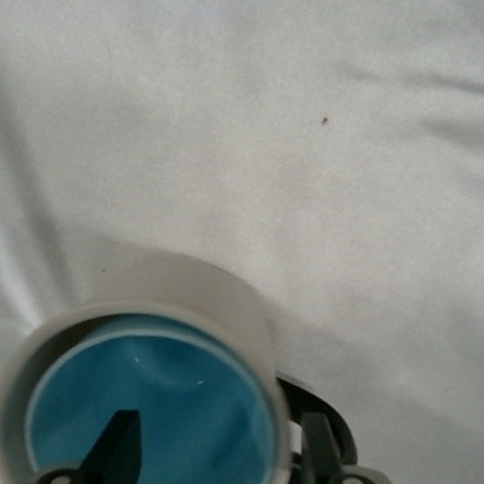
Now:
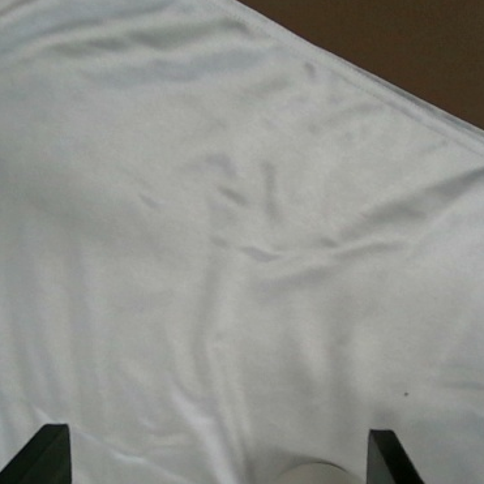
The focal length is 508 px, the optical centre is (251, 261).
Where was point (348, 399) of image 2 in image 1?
[222, 136]
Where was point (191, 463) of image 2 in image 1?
out of view
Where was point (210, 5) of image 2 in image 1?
out of view
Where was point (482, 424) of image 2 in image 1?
[473, 178]
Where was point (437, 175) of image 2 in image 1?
out of view
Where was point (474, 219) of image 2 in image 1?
out of view
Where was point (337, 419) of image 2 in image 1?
[204, 176]
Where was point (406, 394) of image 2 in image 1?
[327, 122]
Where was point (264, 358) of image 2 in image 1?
[60, 61]
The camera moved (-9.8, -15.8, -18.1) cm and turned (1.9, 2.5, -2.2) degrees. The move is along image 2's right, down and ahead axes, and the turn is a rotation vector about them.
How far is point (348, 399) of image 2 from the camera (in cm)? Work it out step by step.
Match in image 1: (222, 136)
Lens distortion: small
Without the rotation = (222, 136) rotated by (-1.9, -2.5, 2.2) degrees = (204, 152)
Shift in y = 152 − 399 = -247 px
Pixels from centre = 152 − 261 = -109 px
Depth = (focal length × move down − pixels from centre × move ahead) / shift = (508 × (-15.8) − (-109) × (-18.1)) / (-247) = (-8026.4 − 1972.9) / (-247) = -9999.3 / (-247) = 40.5 cm
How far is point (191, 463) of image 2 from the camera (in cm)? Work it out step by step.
Match in image 1: out of view, so can't triangulate
Depth ≈ 41.0 cm
